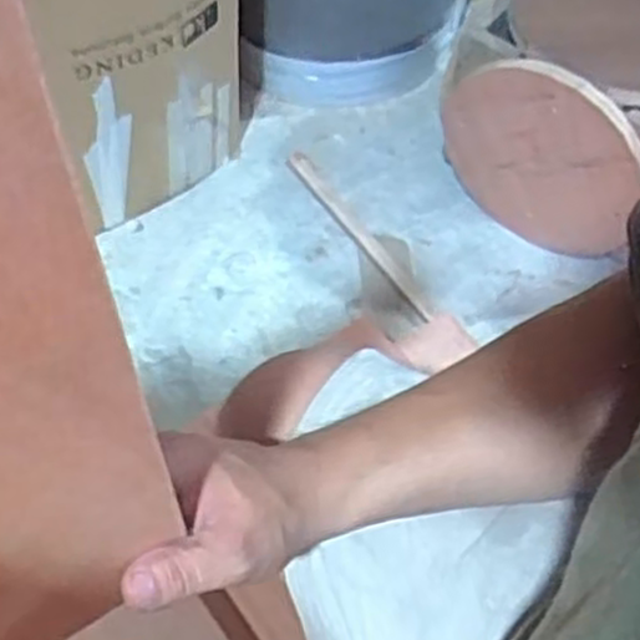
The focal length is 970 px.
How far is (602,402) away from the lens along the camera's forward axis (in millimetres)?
511

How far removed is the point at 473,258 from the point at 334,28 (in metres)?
0.39

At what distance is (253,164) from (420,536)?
88.6 centimetres

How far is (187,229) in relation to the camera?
1261 mm

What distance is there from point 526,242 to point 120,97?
55.2 centimetres

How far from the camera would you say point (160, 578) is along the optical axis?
1.422 ft

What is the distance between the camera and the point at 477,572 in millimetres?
532

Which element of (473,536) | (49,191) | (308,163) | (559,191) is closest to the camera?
(49,191)

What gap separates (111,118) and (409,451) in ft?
2.39

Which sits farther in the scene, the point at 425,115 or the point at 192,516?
the point at 425,115

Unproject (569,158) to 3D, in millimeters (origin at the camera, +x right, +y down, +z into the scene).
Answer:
(294, -190, 1141)

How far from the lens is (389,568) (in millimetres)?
547

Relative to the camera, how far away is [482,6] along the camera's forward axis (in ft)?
3.78

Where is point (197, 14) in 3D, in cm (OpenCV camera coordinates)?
(-13.7, -34.0, 106.3)

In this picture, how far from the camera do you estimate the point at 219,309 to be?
1.19 metres

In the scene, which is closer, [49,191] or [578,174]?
[49,191]

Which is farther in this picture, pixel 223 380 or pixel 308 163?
pixel 308 163

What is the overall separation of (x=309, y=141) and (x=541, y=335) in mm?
872

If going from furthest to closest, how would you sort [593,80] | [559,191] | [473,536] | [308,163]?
[308,163] → [559,191] → [593,80] → [473,536]

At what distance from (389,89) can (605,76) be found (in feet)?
1.33

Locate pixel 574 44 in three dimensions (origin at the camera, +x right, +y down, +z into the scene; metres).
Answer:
(0.292, -0.316, 1.102)

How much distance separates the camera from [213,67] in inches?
45.91

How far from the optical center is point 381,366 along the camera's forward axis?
60.9 centimetres
